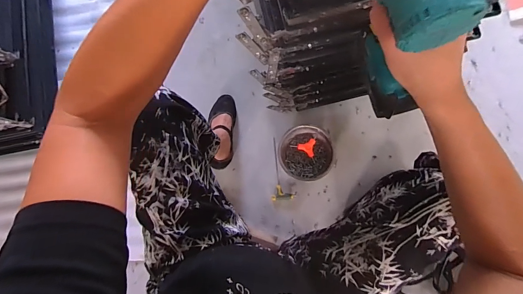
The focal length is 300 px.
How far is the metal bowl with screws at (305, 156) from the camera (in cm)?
97.3
